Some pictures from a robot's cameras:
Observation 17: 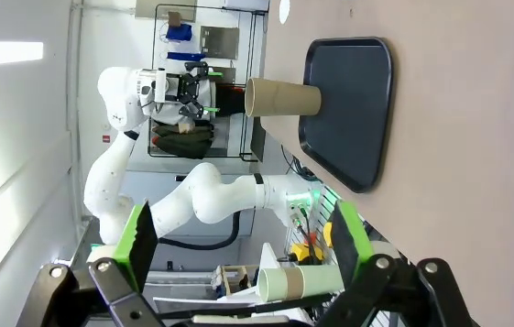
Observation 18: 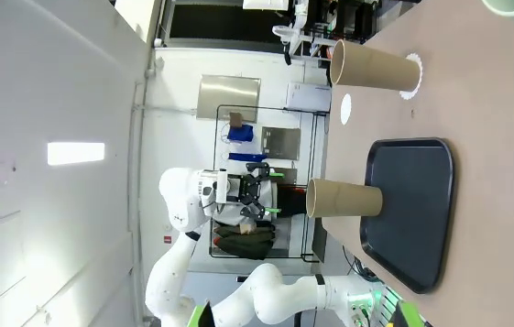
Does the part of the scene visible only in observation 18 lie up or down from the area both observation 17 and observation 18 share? up
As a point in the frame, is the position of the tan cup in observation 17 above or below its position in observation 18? above
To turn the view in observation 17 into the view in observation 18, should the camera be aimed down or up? up
